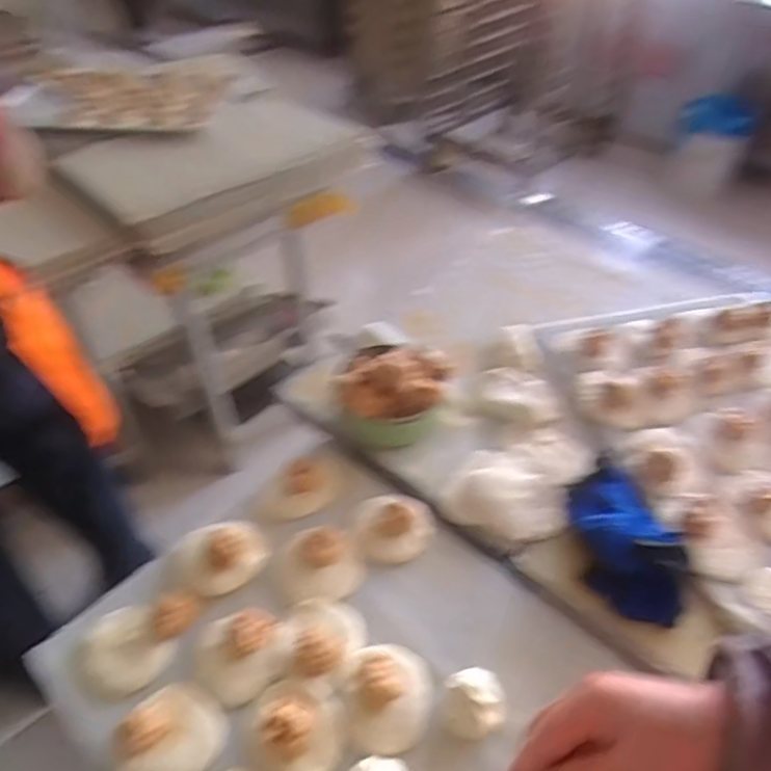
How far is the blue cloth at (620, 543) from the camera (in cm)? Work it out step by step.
Edge pixels: (568, 487), (680, 615)
Physical span ≈ 18.1 cm
Span in the image = √((680 − 568)² + (615 − 487)²) = 170 px
Focal length ≈ 620 px
Distance = focal length × physical span / span in the image = 620 × 18.1 / 170 = 66.0 cm
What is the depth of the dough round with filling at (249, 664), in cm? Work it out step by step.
Edge pixels: (276, 617), (206, 687)
Physical span ≈ 9.7 cm
Span in the image = √((276 − 206)² + (687 − 617)²) = 99 px
Distance = focal length × physical span / span in the image = 620 × 9.7 / 99 = 60.7 cm
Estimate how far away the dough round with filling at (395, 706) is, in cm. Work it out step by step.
Edge pixels: (389, 644), (389, 756)
Physical span ≈ 10.4 cm
Span in the image = 756 − 644 = 112 px
Distance = focal length × physical span / span in the image = 620 × 10.4 / 112 = 57.6 cm
